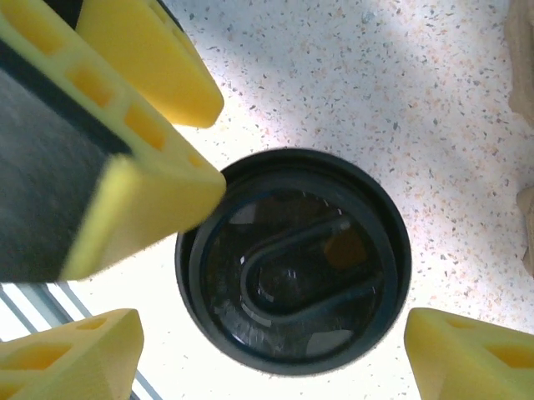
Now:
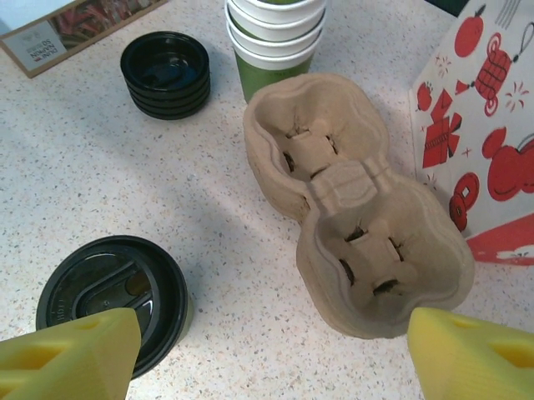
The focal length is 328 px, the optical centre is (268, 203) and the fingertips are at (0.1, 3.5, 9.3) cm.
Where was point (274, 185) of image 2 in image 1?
out of view
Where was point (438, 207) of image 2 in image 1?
out of view
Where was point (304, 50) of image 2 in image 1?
out of view
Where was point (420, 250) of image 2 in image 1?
out of view
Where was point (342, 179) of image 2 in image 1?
out of view
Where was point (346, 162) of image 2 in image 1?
out of view
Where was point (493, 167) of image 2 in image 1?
out of view
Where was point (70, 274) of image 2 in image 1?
[236, 219]
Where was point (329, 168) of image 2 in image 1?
out of view
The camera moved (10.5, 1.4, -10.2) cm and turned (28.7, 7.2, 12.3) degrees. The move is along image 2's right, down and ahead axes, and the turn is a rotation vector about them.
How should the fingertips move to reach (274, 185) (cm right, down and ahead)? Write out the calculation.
Match in image 1: out of view, so can't triangulate
Estimated depth ≈ 25.3 cm
Right of the camera = (x - centre x) × depth / focal length = (274 - 268) × 25.3 / 328 = 0.5 cm
Down from the camera = (y - centre y) × depth / focal length = (185 - 203) × 25.3 / 328 = -1.4 cm
Offset = (right, down, depth) - fingertips = (0.5, -1.4, 25.3) - (0.1, 3.5, 9.3) = (0.4, -4.9, 16.0) cm
Between the fingers? no
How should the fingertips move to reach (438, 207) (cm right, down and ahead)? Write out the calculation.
Match in image 1: out of view, so can't triangulate
Estimated depth ≈ 23.4 cm
Right of the camera ≈ 12.3 cm
Down from the camera ≈ 0.3 cm
Offset = (right, down, depth) - fingertips = (12.3, 0.3, 23.4) - (0.1, 3.5, 9.3) = (12.2, -3.2, 14.1) cm
Between the fingers? no
